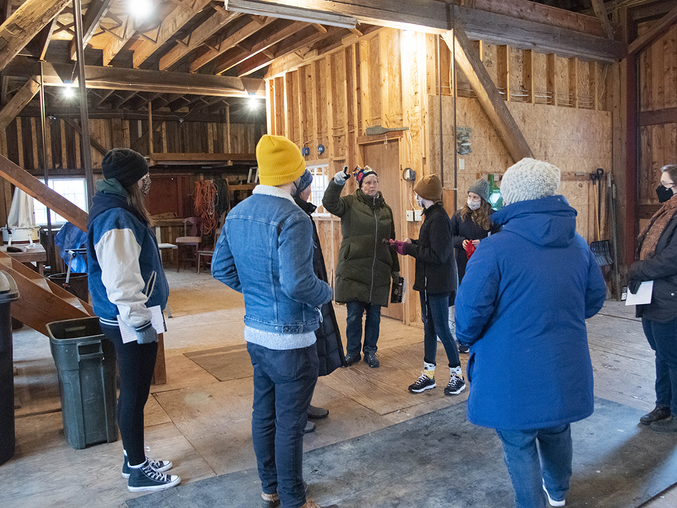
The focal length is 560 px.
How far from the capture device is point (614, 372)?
4521mm

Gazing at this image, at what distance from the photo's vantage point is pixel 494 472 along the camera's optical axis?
2.94 metres

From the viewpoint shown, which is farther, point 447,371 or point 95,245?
point 447,371

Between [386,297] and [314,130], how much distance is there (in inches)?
165

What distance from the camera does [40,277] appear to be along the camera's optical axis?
18.4 ft

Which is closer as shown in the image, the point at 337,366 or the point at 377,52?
the point at 337,366

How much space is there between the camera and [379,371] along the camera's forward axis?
4.70 metres

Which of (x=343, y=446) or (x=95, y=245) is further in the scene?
(x=343, y=446)

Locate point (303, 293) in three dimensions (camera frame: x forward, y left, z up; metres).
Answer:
(2.27, 0.14, -0.16)

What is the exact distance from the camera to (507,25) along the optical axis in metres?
6.52

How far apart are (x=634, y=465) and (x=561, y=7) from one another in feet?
25.3

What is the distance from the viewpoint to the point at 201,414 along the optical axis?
12.7 feet

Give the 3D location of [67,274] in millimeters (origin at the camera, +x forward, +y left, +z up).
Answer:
(7012, 3395, -254)

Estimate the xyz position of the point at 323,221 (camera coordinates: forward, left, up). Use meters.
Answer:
(8.06, 0.22, 0.47)

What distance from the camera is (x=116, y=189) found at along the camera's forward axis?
2.70 metres

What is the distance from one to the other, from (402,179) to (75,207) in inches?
138

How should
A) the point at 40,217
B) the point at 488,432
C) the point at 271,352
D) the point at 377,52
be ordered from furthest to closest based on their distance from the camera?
the point at 40,217, the point at 377,52, the point at 488,432, the point at 271,352

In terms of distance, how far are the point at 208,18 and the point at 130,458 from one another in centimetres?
579

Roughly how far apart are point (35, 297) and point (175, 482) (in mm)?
1973

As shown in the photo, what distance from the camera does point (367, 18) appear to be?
5.39 meters

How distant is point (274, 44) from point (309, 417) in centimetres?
571

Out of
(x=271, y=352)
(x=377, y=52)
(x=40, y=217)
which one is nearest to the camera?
(x=271, y=352)

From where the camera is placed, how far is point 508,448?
7.18ft
